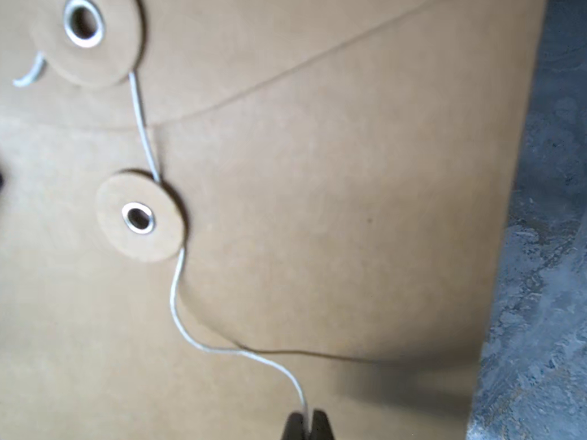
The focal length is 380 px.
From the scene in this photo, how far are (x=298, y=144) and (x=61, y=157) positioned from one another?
0.058m

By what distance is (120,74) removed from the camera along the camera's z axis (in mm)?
79

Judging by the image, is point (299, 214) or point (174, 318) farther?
point (174, 318)

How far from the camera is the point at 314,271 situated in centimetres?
8.0

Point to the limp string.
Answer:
(173, 299)

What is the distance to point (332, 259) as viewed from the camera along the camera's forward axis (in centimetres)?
7.7

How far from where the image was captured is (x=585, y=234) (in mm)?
214

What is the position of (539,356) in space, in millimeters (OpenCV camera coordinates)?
(145, 75, 217)

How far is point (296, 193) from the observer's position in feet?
0.272

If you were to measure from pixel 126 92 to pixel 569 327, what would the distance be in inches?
9.74

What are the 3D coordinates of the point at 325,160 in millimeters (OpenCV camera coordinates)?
(7, -12, 78)

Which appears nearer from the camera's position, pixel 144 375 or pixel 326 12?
pixel 326 12

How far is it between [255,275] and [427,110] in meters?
0.048

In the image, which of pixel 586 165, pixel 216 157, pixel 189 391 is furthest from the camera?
pixel 586 165

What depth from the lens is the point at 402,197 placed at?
0.247 feet

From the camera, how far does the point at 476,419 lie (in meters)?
0.232

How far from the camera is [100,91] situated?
0.272ft

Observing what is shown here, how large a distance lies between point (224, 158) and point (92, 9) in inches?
1.38
